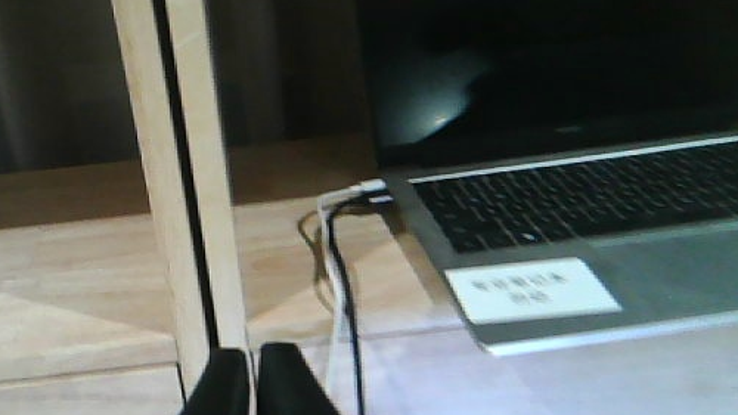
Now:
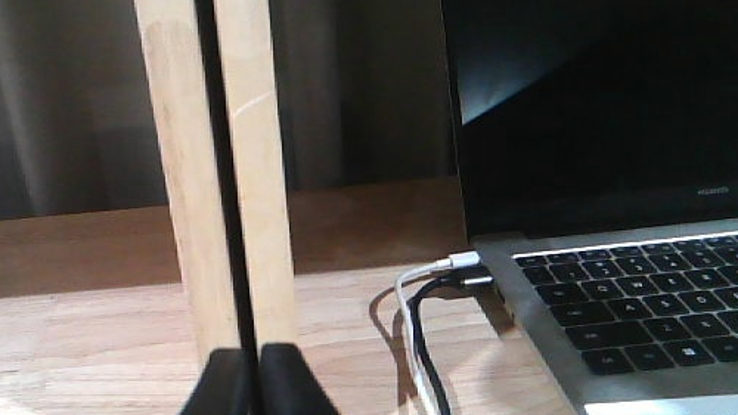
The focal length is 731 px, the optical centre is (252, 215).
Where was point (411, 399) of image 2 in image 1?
[323, 280]
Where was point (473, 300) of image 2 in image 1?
[377, 215]
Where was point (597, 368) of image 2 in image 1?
[460, 249]
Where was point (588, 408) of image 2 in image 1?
[448, 273]
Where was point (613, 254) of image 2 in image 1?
[486, 177]
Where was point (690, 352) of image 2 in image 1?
[530, 237]
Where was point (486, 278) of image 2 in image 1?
[387, 197]
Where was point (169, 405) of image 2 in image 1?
[139, 292]
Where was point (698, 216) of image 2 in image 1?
[559, 150]
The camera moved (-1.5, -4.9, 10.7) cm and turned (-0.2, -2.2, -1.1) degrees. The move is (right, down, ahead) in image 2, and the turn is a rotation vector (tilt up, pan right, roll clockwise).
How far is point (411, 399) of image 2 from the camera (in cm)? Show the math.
Same point in image 1: (323, 280)
Lens distortion: small
With the camera's turn undone = (323, 280) rotated by (0.2, 2.2, 1.1) degrees = (350, 279)
Parallax in y = 279 - 399 = -120 px
Pixels from centre = 279 - 215 = 64 px
Depth = (focal length * move down - pixels from centre * move ahead) / parallax = (731 * (-4.9) - 64 * 10.7) / (-120) = (-3581.9 - 684.8) / (-120) = -4266.7 / (-120) = 35.6 cm
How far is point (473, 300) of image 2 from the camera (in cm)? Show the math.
Same point in image 1: (377, 215)
Lens distortion: small
With the camera's turn undone = (377, 215) rotated by (0.2, 2.2, 1.1) degrees = (406, 215)
Parallax in y = 215 - 300 = -85 px
Pixels from centre = 215 - 215 = 0 px
Depth = (focal length * move down - pixels from centre * move ahead) / parallax = (731 * (-4.9) - 0 * 10.7) / (-85) = (-3581.9 - 0) / (-85) = -3581.9 / (-85) = 42.1 cm
